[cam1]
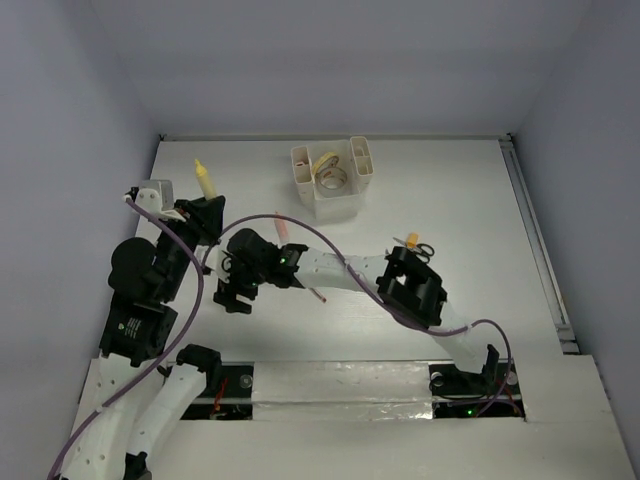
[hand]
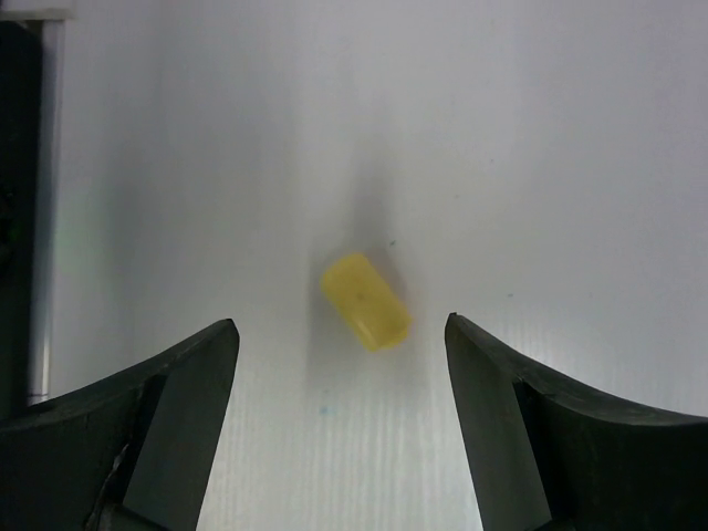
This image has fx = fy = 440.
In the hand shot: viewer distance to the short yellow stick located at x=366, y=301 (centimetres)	18.6
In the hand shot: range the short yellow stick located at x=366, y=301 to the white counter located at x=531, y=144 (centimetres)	10.3
